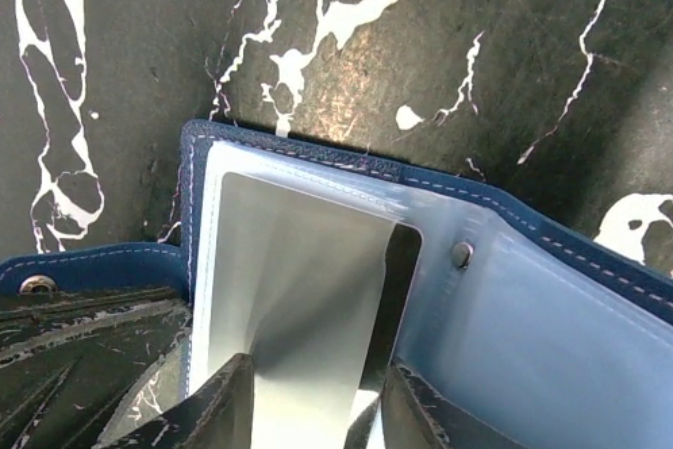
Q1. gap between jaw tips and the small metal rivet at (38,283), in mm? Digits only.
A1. 80

